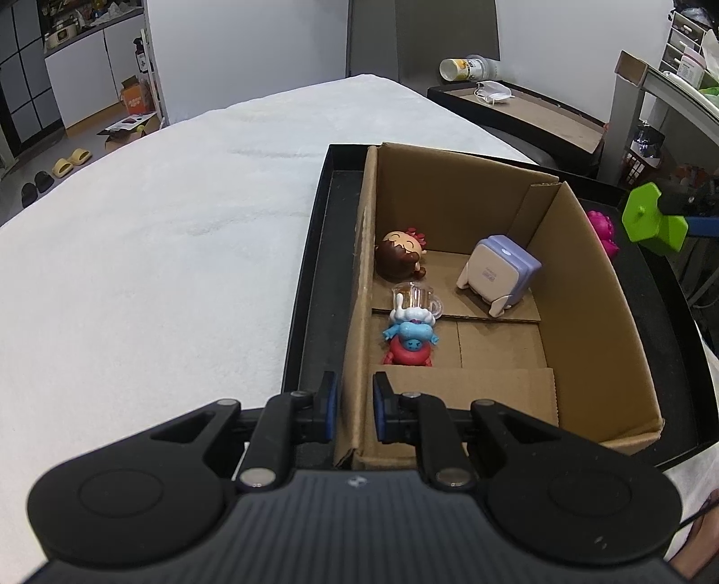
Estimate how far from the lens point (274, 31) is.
112.9 cm

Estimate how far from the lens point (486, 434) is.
7.6 cm

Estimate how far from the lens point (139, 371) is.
22.3 cm

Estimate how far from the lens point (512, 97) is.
75.1 cm

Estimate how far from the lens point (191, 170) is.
39.4 cm

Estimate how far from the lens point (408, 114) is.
50.3 cm

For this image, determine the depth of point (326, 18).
118.6 cm

